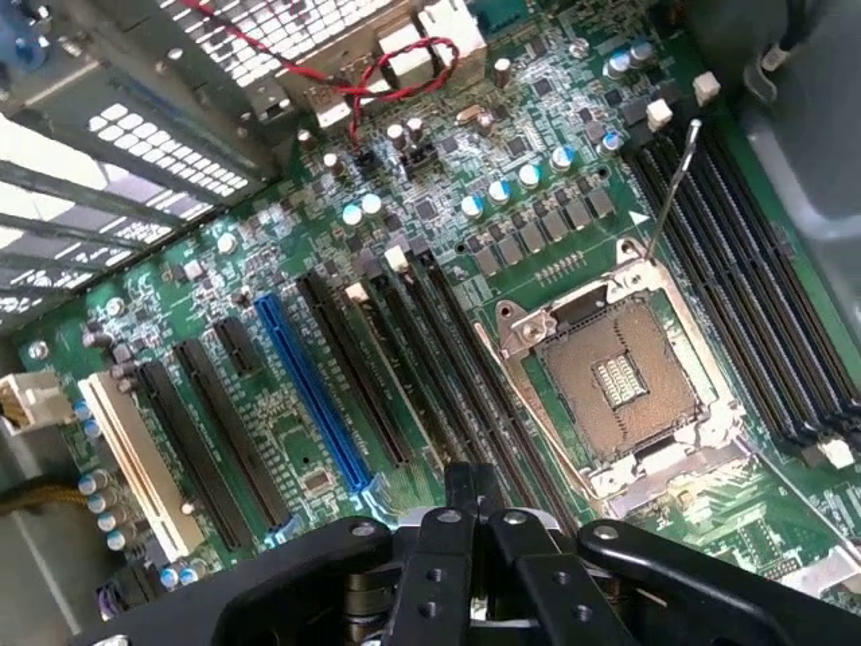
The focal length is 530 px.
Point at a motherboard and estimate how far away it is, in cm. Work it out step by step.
Location: (444, 292)
Opposite edges: (93, 289), (834, 307)
Size in pixels = sqrt((834 - 93)^2 + (307 - 289)^2) = 741 px
True size: about 31.8 cm
Distance = focal length * true size / size in pixels = 530 * 31.8 / 741 = 22.7 cm
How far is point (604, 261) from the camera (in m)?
0.220
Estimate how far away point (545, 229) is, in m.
0.217
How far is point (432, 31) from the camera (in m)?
0.193
